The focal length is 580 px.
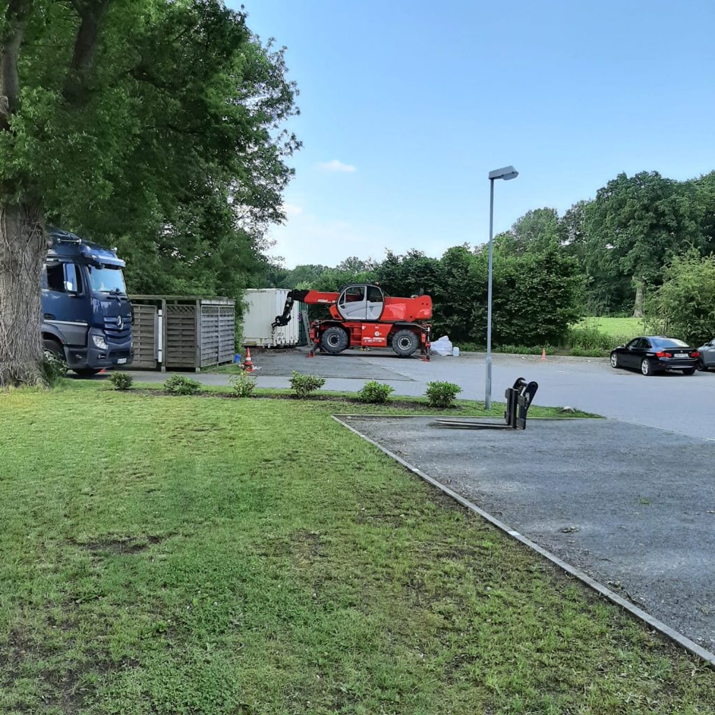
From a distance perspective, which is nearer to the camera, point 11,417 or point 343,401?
point 11,417

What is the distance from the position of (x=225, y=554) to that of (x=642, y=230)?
6472 centimetres

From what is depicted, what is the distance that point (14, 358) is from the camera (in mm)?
10695

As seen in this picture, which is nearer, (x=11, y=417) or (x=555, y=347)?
(x=11, y=417)

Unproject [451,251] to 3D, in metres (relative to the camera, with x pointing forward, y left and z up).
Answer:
(32.47, -5.23, 5.89)

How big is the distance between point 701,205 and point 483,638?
68.8 m

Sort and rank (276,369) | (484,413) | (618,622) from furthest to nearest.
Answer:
(276,369) > (484,413) > (618,622)

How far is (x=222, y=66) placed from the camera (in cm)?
1162

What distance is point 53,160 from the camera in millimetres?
9281

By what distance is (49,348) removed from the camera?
13.3 metres

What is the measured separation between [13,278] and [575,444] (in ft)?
32.6

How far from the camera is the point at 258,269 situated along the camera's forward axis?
2722cm

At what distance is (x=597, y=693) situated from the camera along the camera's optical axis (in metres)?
2.40

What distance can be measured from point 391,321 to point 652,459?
16833 millimetres

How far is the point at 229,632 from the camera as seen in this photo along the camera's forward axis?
2.79m

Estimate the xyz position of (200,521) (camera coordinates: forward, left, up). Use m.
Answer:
(4.32, 1.17, -1.21)

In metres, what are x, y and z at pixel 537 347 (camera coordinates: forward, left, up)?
(29.28, -9.06, 0.51)

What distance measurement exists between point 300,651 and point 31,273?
10.5 meters

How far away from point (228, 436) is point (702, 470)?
5597mm

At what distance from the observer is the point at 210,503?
4738 mm

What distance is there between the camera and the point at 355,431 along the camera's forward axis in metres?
8.20

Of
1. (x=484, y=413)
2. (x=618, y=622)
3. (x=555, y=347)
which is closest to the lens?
(x=618, y=622)
